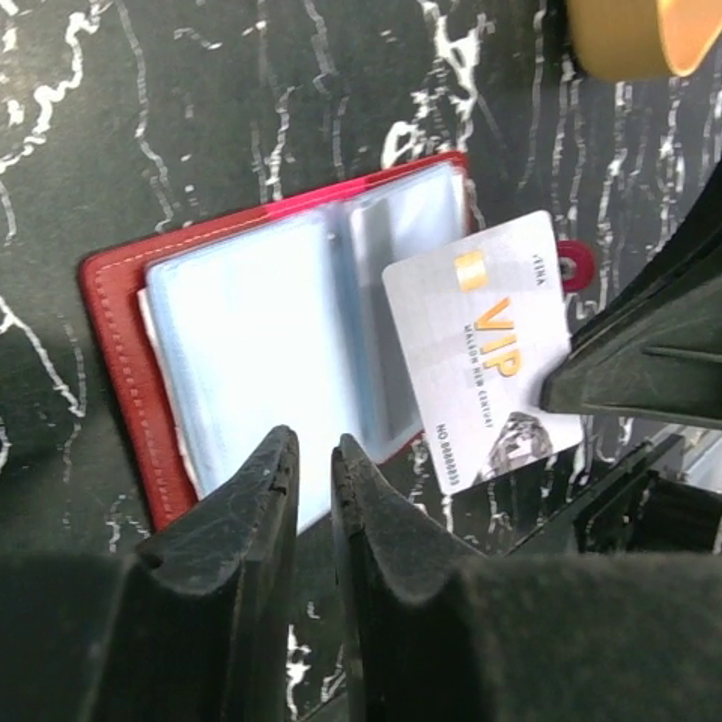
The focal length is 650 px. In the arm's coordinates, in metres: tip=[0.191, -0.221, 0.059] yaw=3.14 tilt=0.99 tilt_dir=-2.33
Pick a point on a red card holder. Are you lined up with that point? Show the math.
Red card holder: pixel (115, 269)
Where the gripper would land if it went straight down: (207, 410)
Gap right in the image: about -0.021 m
Gap up in the image: about 0.039 m
Image right, in the arm's axes = (cos(yaw), sin(yaw)) = (cos(3.14), sin(3.14)) = (-1.000, 0.002)
Image up, in the arm's axes = (-sin(yaw), cos(yaw)) = (-0.002, -1.000)
Move = gap right * image right + gap up * image up = -0.021 * (-1.000, 0.002) + 0.039 * (-0.002, -1.000) = (0.021, -0.039) m
New position = tip + move = (0.191, -0.221) + (0.021, -0.039) = (0.212, -0.260) m
Distance to move = sqrt(0.021^2 + (-0.039)^2) = 0.044 m
Lined up (within 0.02 m)? 0.044 >= 0.02, so no
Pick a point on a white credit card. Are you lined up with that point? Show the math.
White credit card: pixel (473, 292)
Where the gripper would land if it went straight down: (207, 410)
Gap right in the image: about 0.074 m
Gap up in the image: about 0.029 m
Image right, in the arm's axes = (cos(yaw), sin(yaw)) = (cos(3.14), sin(3.14)) = (-1.000, 0.002)
Image up, in the arm's axes = (-sin(yaw), cos(yaw)) = (-0.002, -1.000)
Move = gap right * image right + gap up * image up = 0.074 * (-1.000, 0.002) + 0.029 * (-0.002, -1.000) = (-0.074, -0.029) m
New position = tip + move = (0.191, -0.221) + (-0.074, -0.029) = (0.117, -0.250) m
Distance to move = sqrt((-0.074)^2 + (-0.029)^2) = 0.079 m
Lined up (within 0.02 m)? 0.079 >= 0.02, so no
